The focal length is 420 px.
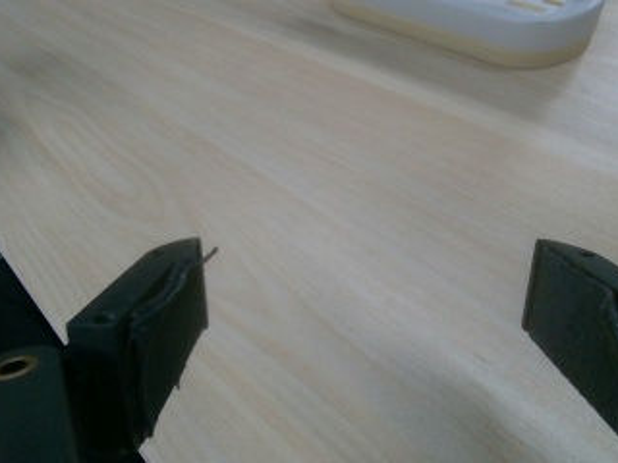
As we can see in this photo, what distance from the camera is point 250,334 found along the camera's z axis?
0.513 ft

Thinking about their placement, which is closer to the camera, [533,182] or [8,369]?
[8,369]

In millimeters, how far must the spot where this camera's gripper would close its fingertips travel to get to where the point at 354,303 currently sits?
46

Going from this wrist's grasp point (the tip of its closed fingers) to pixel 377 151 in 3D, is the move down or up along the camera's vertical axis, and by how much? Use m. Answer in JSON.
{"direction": "up", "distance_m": 0.043}

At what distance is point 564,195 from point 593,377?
10.5cm

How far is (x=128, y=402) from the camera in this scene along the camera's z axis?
0.065 meters

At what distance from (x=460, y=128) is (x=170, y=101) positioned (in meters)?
0.167

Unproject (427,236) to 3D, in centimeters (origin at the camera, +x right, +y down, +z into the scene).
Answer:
(4.6, 0.2, 16.2)

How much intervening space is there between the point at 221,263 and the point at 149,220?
0.048 metres

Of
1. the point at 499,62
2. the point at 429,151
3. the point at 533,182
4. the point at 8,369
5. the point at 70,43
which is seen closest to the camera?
the point at 8,369

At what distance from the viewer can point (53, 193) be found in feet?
0.753

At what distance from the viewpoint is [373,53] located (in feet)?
0.773

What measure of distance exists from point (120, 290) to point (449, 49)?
21.4cm

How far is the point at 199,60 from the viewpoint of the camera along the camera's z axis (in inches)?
10.69

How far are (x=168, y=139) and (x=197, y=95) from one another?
37mm

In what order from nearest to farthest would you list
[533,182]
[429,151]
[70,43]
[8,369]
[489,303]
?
[8,369]
[489,303]
[533,182]
[429,151]
[70,43]

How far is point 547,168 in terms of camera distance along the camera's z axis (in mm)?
166

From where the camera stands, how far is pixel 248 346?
6.06 inches

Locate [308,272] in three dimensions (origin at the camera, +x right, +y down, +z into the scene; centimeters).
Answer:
(0.0, 1.6, 16.5)

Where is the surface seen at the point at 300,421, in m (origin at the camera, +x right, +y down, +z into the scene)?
(-0.003, 0.061, 0.135)

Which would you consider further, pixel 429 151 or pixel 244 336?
pixel 429 151

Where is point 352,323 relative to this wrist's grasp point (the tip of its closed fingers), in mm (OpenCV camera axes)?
(2, 26, 37)

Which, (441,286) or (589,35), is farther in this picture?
(589,35)

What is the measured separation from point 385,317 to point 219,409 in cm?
6.5

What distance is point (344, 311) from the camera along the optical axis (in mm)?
153

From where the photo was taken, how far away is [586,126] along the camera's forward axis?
0.173 m

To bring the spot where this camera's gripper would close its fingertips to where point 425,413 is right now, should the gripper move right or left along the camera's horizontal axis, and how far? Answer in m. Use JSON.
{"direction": "right", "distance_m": 0.023}
